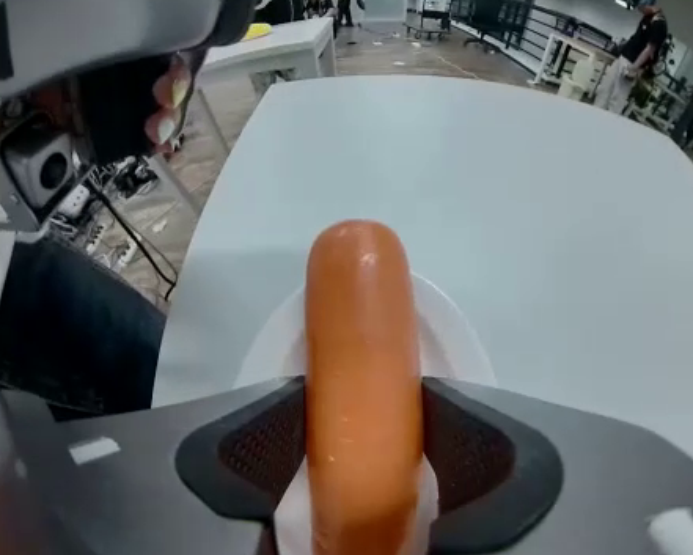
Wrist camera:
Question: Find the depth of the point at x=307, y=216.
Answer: 17.0 centimetres.

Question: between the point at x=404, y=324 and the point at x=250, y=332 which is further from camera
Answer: The point at x=250, y=332.

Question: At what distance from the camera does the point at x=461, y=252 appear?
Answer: 14.5 centimetres.

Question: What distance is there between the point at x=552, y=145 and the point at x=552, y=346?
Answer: 24.1 centimetres.

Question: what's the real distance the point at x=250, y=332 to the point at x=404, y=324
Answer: 8.9 centimetres.

